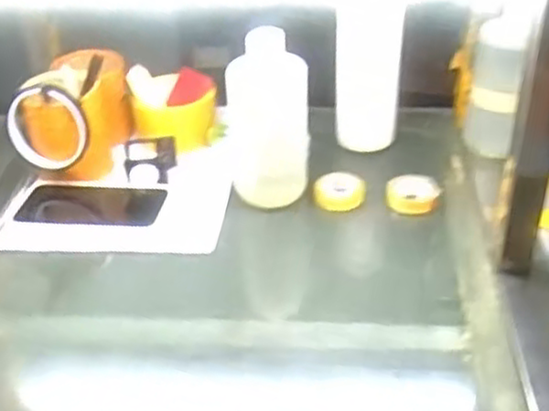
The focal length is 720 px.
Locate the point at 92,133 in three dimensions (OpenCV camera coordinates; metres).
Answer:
(-0.191, -0.076, 0.761)

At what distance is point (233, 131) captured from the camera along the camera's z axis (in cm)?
74.0

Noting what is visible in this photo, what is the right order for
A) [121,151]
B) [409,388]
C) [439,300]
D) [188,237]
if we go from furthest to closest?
[121,151] → [188,237] → [439,300] → [409,388]

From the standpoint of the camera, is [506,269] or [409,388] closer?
[409,388]

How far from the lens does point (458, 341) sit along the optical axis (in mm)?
574

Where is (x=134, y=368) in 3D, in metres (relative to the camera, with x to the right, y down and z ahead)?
(-0.109, 0.127, 0.560)

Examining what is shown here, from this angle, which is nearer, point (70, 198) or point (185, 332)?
point (185, 332)

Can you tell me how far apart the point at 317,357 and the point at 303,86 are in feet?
0.835

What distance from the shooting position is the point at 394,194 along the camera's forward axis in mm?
711

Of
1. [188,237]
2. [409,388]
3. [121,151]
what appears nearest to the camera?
[409,388]

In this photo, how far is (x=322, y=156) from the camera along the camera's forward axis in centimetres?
88.5

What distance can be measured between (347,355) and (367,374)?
2.2 centimetres

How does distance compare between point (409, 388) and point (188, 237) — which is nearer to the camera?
point (409, 388)

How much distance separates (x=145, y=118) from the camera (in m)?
0.813

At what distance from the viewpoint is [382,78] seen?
0.780 m

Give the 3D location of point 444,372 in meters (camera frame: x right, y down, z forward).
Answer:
(0.129, 0.127, 0.549)

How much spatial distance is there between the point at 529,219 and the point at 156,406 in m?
0.331

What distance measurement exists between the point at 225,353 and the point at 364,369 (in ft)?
0.355

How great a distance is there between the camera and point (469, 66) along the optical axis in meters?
0.798

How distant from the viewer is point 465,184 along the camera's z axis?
74.7 cm

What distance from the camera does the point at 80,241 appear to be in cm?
69.1

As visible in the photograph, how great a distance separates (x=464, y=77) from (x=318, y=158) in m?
0.195

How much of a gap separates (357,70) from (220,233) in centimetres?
23.8
